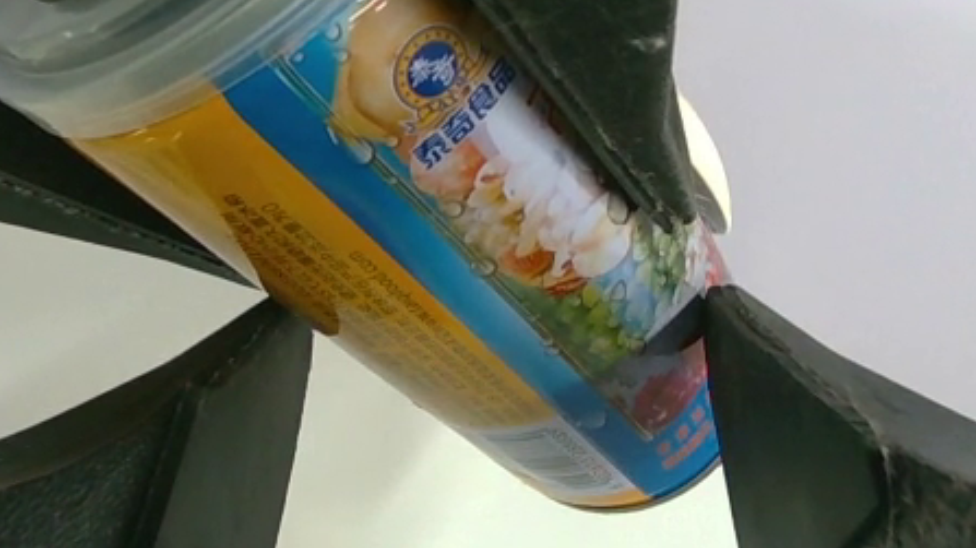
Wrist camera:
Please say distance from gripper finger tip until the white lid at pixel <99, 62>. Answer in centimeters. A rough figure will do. 8 centimetres
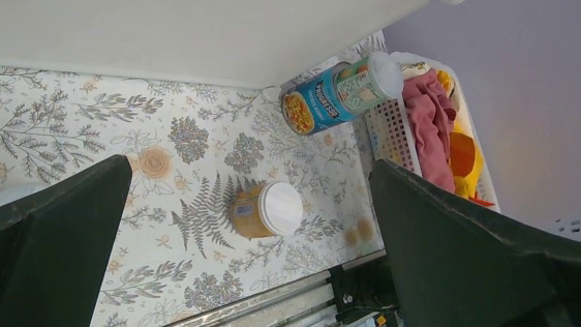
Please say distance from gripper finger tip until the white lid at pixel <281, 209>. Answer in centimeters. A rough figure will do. 35 centimetres
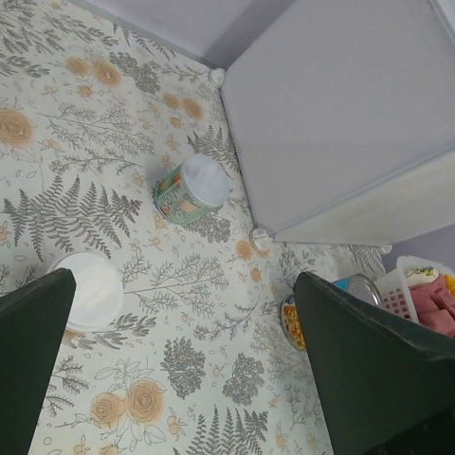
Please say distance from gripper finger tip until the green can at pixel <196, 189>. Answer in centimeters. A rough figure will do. 28 centimetres
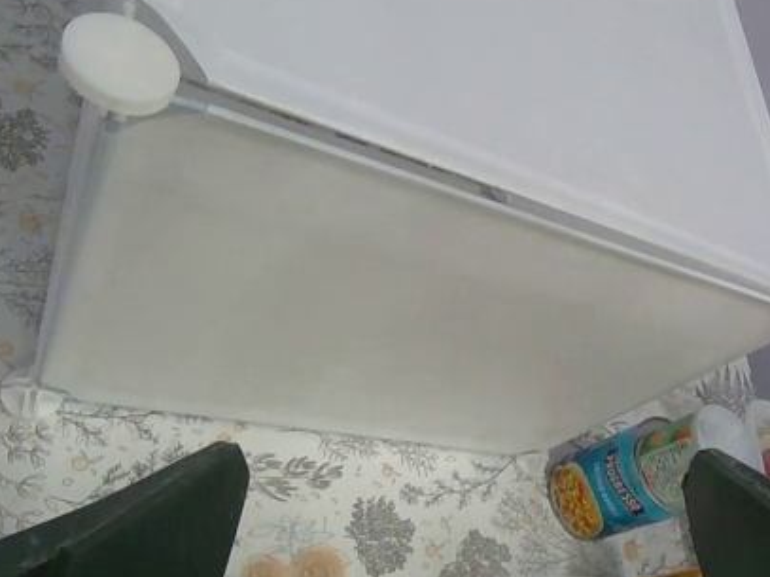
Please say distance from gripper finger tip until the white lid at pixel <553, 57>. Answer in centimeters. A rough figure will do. 30 centimetres
